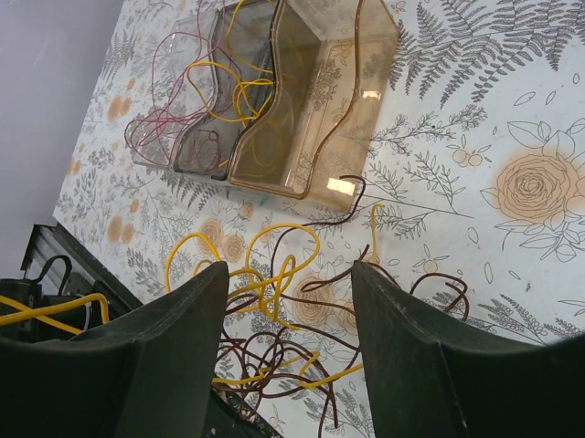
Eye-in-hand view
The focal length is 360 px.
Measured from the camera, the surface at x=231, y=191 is 37.4 cm away.
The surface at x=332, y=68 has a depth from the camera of 32.0 cm.
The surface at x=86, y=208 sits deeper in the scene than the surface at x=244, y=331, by 26.2 cm.
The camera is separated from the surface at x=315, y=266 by 29.3 cm.
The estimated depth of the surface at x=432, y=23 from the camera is 27.0 cm.
